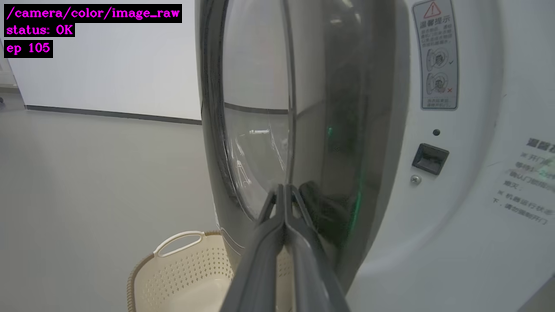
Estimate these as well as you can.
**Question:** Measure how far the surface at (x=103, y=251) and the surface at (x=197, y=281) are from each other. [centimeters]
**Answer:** 27.8 centimetres

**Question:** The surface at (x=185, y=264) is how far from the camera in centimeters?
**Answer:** 48.2 centimetres

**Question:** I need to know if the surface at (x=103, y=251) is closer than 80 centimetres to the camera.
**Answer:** yes

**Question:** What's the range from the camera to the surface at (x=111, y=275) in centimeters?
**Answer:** 48.9 centimetres

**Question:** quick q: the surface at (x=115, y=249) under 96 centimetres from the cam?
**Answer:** yes

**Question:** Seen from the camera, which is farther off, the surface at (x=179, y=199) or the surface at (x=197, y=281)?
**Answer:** the surface at (x=179, y=199)

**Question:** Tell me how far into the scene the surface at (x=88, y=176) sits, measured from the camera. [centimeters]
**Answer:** 81.6 centimetres

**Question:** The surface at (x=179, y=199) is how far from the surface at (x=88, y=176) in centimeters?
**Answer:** 40.3 centimetres

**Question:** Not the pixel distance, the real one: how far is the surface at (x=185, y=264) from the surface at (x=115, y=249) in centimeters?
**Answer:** 23.2 centimetres

